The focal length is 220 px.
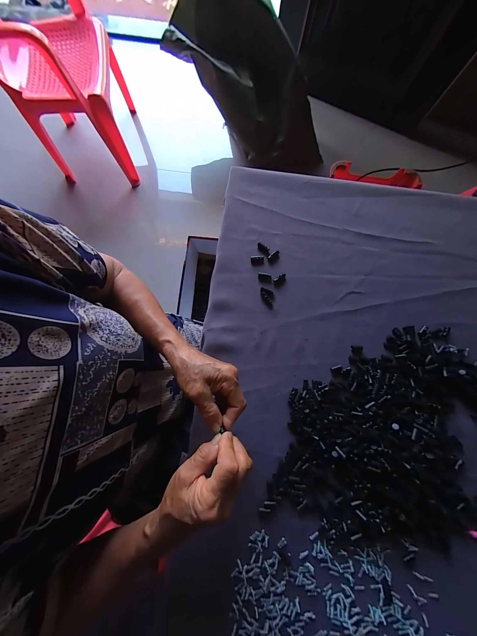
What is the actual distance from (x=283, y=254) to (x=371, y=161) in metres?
1.156

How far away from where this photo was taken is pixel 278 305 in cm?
40.3

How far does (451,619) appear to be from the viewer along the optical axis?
31.9cm

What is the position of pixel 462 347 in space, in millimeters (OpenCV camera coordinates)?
(399, 52, 393)

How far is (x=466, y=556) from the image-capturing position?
1.100ft

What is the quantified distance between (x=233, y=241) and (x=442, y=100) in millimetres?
1343

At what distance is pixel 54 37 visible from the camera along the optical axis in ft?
2.891

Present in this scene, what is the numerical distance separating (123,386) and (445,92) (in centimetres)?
163.1

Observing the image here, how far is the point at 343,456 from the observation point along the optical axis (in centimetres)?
33.8

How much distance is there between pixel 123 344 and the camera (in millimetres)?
258

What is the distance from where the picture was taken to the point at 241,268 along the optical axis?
0.416 meters

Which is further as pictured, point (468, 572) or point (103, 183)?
point (103, 183)

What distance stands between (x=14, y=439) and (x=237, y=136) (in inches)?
47.83

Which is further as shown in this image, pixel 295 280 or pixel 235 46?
pixel 235 46

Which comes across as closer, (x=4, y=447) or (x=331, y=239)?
(x=4, y=447)

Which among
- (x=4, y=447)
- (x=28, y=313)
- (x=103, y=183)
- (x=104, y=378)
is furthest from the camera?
(x=103, y=183)

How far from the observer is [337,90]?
1126mm

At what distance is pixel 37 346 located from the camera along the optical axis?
0.177 meters

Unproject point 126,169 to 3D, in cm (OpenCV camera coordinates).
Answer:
(-51.0, -67.4, 100.3)

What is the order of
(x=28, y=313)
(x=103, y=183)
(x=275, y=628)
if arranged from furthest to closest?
(x=103, y=183) > (x=275, y=628) > (x=28, y=313)

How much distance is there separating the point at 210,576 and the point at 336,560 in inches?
7.40

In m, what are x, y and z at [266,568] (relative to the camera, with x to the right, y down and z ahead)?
(0.041, 0.371, 0.326)

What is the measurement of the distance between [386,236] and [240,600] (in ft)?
2.126
